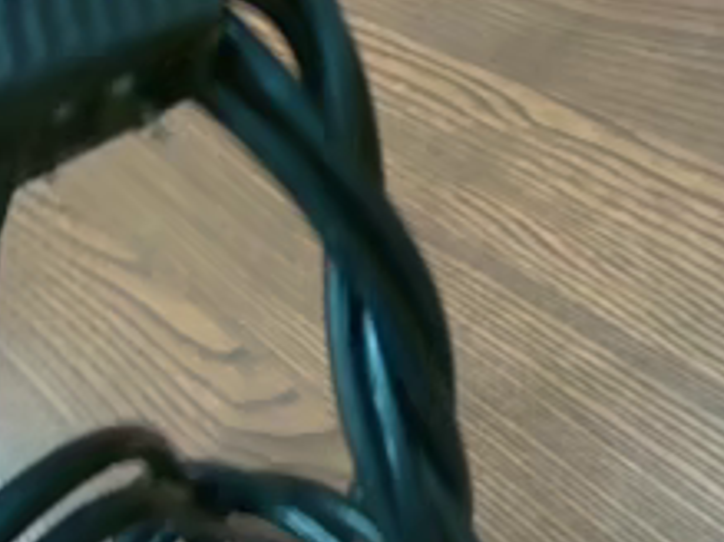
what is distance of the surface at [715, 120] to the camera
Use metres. 0.418
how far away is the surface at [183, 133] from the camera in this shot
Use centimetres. 56.7
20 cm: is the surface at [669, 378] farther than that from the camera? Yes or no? Yes.
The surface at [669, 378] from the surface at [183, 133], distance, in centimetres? 29.9
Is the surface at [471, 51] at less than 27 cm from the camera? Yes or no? No.
